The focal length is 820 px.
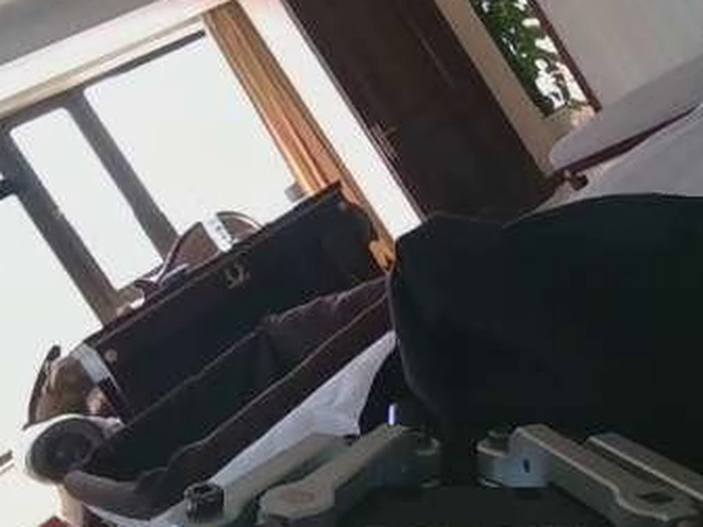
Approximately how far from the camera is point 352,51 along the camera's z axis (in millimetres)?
4795

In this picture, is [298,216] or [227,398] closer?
[227,398]

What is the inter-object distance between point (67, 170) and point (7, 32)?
95.9 cm

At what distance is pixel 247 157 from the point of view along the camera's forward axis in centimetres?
528.6

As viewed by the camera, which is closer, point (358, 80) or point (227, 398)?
point (227, 398)

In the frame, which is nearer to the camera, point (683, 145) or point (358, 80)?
point (683, 145)

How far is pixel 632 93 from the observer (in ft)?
13.384

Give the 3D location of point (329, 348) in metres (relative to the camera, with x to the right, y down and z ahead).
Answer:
(-0.017, 0.070, 0.688)

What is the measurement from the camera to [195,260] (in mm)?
4497

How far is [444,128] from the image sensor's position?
495.0 centimetres

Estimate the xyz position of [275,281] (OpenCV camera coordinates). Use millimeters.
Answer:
(-292, 68, 3231)

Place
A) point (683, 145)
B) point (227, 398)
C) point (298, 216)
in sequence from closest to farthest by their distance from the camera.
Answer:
point (683, 145) < point (227, 398) < point (298, 216)

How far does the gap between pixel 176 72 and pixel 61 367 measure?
2.192 metres

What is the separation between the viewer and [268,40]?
5.084 meters

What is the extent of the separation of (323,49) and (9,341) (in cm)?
238.1

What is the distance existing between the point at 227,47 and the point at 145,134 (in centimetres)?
76.8

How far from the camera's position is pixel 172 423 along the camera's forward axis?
40.44 inches

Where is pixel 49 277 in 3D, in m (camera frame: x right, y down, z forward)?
(-1.698, 0.074, 4.758)

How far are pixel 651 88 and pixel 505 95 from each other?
63.73 inches

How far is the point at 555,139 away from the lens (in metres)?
5.287

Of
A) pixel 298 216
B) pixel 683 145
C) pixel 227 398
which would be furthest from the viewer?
pixel 298 216

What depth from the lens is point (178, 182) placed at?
16.650ft

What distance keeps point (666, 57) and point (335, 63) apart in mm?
1841
